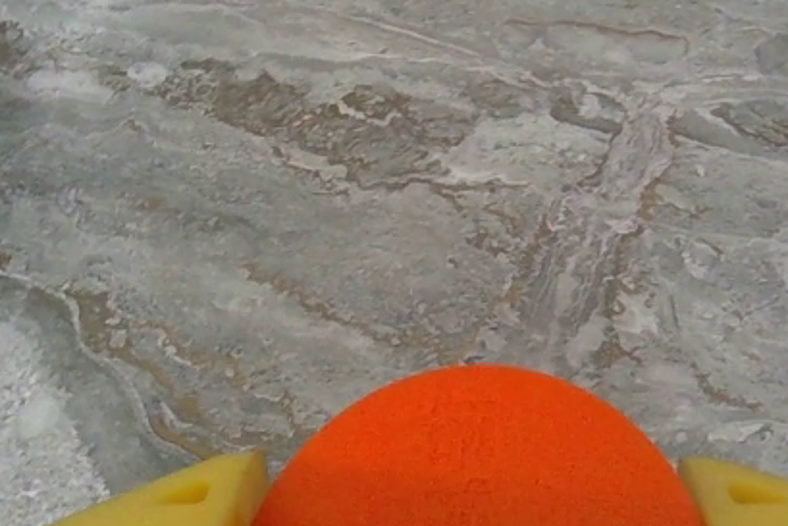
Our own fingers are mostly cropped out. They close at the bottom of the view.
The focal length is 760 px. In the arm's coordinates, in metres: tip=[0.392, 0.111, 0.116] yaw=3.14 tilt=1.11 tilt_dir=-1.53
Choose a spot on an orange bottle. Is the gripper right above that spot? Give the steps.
Orange bottle: pixel (474, 525)
Where the gripper would land: (469, 501)
Error right in the image ≈ 0.002 m
Error up in the image ≈ -0.007 m
Image right, in the arm's axes = (cos(yaw), sin(yaw)) = (cos(3.14), sin(3.14)) = (-1.000, 0.002)
Image up, in the arm's axes = (-sin(yaw), cos(yaw)) = (-0.002, -1.000)
Move = error right × image right + error up × image up = 0.002 × (-1.000, 0.002) + (-0.007) × (-0.002, -1.000) = (-0.002, 0.007) m
New position = tip + move = (0.392, 0.111) + (-0.002, 0.007) = (0.390, 0.118) m
Length of the move = √((-0.002)² + 0.007²) = 0.007 m
Lined up (within 0.02 m)? 0.007 < 0.02, so yes
